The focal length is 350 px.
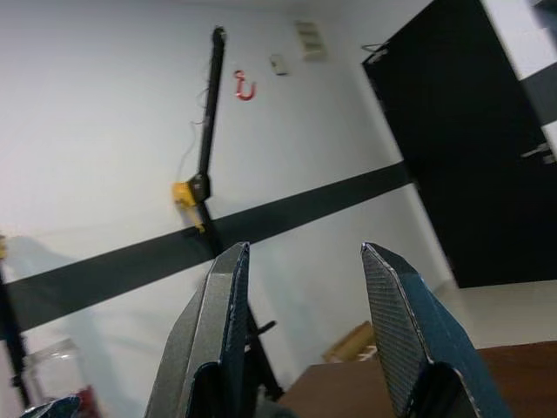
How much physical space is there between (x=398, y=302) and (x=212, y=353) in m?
0.043

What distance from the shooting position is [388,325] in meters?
0.086

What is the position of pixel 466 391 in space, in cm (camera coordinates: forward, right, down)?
(6.2, 3.3, 3.3)

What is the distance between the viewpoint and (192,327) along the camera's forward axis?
0.244ft

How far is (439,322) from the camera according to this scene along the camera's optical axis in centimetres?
7.3

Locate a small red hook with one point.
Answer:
(244, 97)

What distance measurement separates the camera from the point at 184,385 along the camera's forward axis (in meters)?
0.063

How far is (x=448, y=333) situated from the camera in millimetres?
71

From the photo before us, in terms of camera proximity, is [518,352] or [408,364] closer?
[408,364]

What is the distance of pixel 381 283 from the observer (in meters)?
0.094

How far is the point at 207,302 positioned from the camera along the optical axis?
7.9 cm

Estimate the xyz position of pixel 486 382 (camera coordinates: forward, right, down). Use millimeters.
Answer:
(63, 37, 32)

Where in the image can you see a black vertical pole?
[207,130]

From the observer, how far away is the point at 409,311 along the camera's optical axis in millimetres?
76

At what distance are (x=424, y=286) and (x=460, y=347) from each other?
0.018 meters

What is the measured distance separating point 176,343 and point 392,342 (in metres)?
0.049

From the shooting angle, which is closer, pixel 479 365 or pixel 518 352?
pixel 479 365
